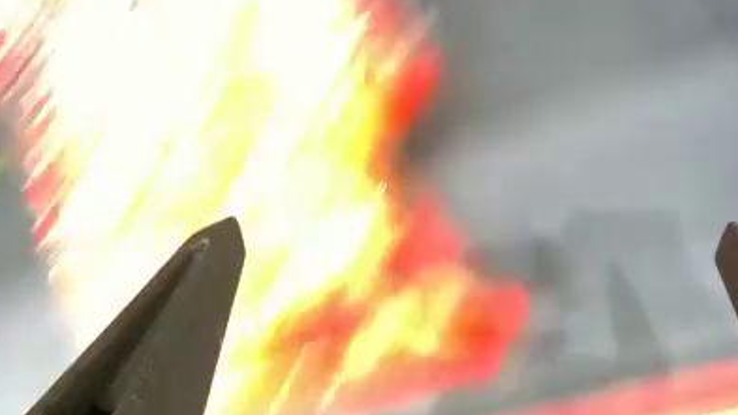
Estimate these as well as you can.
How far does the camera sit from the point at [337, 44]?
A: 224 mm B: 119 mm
A

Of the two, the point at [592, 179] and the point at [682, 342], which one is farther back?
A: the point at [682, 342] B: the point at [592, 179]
B

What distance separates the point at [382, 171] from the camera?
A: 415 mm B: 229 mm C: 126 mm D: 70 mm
B

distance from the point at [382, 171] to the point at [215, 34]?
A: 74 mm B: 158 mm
A

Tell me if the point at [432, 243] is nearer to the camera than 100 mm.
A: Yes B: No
B

